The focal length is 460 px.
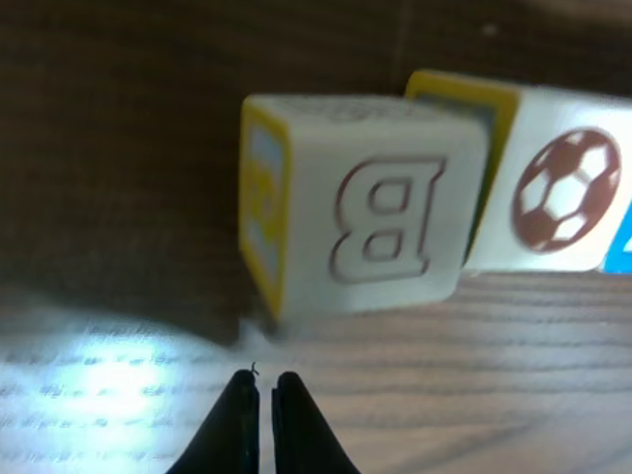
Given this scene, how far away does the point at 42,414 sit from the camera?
92 mm

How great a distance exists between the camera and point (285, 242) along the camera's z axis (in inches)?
2.44

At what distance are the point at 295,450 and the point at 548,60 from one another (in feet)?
0.31

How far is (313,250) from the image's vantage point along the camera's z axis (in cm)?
6.4

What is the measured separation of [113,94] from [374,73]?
1.91 inches

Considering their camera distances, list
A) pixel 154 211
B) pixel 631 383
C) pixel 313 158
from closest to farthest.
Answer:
pixel 313 158, pixel 154 211, pixel 631 383

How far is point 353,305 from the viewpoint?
0.229 feet

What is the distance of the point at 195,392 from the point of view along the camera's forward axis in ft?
0.34

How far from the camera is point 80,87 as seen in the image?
7.1 centimetres

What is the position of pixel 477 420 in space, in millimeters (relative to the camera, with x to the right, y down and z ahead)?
(51, 58, 151)

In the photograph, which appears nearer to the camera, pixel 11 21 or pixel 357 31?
pixel 11 21

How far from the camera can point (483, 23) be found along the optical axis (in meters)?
0.09

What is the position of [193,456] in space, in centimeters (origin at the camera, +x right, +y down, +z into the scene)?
(-1.6, 2.9, 5.9)

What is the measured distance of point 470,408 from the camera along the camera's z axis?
147 mm

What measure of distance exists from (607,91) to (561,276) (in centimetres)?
5.1

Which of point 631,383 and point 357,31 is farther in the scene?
point 631,383

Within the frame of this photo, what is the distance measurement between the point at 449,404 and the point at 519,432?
0.127 ft

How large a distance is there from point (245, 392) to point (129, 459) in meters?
0.05

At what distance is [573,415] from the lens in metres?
0.17

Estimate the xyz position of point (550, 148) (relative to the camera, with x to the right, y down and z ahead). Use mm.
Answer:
(35, -13, 72)

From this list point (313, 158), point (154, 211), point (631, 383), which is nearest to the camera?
point (313, 158)

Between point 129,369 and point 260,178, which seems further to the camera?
point 129,369

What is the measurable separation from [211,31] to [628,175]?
73 mm
